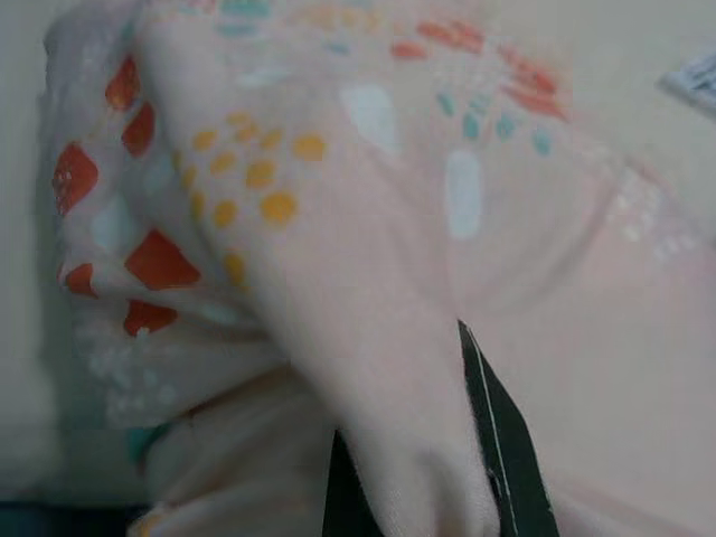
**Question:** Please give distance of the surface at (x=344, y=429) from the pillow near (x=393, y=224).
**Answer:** around 37 mm

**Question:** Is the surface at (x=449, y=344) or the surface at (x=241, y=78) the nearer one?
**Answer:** the surface at (x=449, y=344)

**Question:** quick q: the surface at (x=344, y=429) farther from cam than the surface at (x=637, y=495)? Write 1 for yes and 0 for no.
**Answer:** 0

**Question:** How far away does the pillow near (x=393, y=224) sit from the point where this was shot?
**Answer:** around 85 mm

